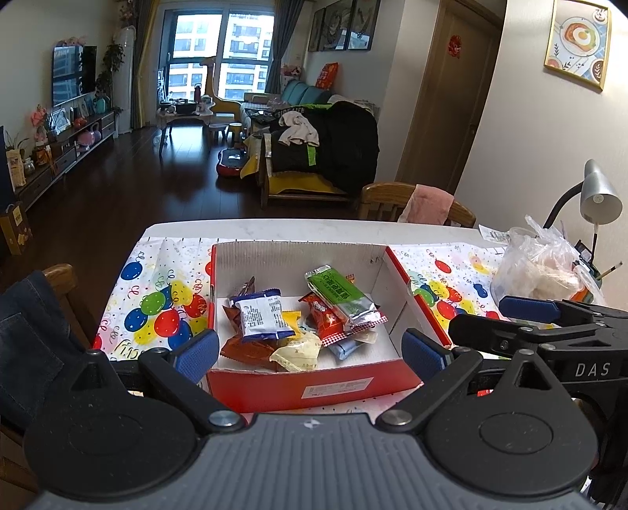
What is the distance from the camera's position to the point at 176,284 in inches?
17.86

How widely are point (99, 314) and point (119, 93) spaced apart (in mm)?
3836

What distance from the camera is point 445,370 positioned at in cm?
8.0

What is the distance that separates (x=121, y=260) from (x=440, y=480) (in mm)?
1905

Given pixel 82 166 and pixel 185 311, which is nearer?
pixel 185 311

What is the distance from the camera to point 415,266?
2.075 ft

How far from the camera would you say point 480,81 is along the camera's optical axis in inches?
79.37

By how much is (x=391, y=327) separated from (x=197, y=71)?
16.701 feet

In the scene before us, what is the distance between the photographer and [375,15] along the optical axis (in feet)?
5.962

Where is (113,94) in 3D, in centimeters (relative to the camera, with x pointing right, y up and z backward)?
(-295.1, 249.2, -310.2)

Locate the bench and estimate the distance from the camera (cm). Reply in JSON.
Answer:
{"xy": [306, 230], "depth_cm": 68.0}

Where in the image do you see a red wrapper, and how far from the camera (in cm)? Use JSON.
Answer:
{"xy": [324, 318], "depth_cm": 41.0}

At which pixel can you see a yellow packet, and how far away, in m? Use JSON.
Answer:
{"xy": [296, 355], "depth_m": 0.355}

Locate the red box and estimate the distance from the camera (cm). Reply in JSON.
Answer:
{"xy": [310, 387], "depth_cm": 29.2}

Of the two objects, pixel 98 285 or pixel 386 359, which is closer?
pixel 386 359

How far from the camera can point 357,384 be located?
1.034 ft

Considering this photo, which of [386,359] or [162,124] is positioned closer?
[386,359]

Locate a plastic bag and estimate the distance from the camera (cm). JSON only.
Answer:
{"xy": [538, 263], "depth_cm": 47.4}

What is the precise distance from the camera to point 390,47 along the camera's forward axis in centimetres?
173.5

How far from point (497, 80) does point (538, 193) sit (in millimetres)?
582

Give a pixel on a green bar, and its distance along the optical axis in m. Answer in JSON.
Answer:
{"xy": [340, 294], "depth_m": 0.412}

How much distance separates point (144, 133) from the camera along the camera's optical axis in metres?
3.600

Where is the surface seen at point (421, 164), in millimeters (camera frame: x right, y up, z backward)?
(990, 867, -2411)
